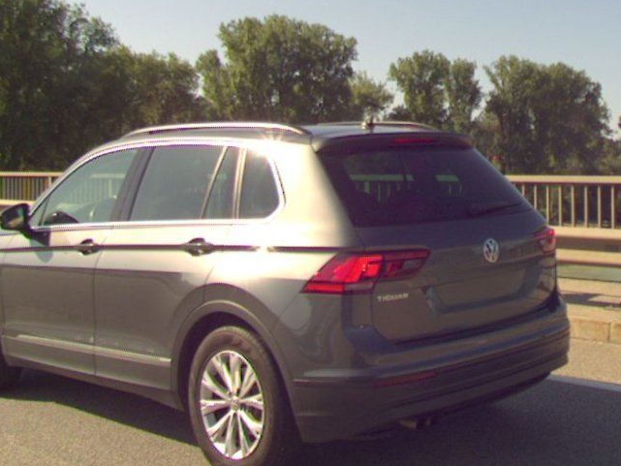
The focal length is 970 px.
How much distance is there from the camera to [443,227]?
12.9ft

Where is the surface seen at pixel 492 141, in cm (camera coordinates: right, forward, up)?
(90, 466, 43)

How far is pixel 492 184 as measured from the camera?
14.3 ft

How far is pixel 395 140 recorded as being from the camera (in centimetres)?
428

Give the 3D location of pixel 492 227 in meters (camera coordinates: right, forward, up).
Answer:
(0.78, 4.06, 0.03)

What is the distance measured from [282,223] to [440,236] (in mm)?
780

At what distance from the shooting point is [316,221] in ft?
13.5

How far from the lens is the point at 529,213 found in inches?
170

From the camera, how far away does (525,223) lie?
418 cm

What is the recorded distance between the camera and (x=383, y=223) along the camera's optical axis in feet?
12.7

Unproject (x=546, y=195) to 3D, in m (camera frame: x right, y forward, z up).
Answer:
(1.13, 4.49, 0.17)

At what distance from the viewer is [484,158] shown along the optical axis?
4521mm

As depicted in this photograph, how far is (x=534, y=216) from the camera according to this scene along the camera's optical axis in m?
4.33
